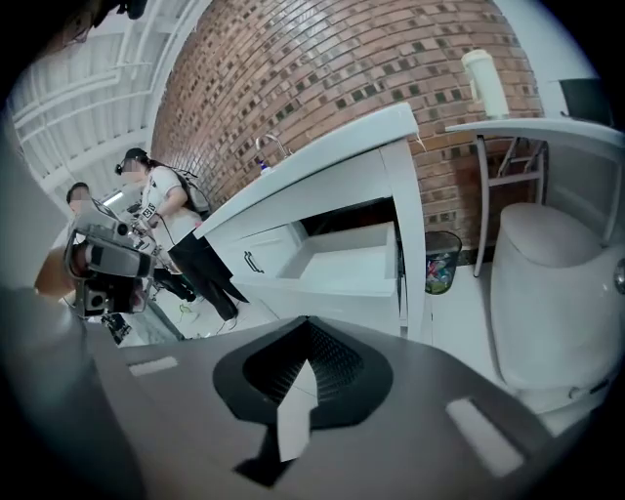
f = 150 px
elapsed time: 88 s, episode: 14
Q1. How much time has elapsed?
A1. The elapsed time is 88 s.

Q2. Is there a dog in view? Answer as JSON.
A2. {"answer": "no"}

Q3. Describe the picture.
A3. A fisheye view from a gripper shows a white counter with an open drawer in front of a wall, with two people at the left and a rounded white bin-like object at the right.

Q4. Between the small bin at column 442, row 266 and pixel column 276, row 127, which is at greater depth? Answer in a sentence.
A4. Given the small bin at column 442, row 266 and pixel column 276, row 127, the farther one from the lens is pixel column 276, row 127.

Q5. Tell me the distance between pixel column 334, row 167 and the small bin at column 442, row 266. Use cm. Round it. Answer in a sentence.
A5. The small bin at column 442, row 266 lies at a distance from pixel column 334, row 167 of about 70 cm.

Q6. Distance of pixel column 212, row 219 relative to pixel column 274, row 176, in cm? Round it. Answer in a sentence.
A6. Pixel column 274, row 176 and pixel column 212, row 219 are 38 cm apart.

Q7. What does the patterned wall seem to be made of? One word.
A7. Brick

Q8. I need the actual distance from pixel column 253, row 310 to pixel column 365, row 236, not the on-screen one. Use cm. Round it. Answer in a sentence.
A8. The estimated distance from pixel column 365, row 236 to pixel column 253, row 310 is 121 cm.

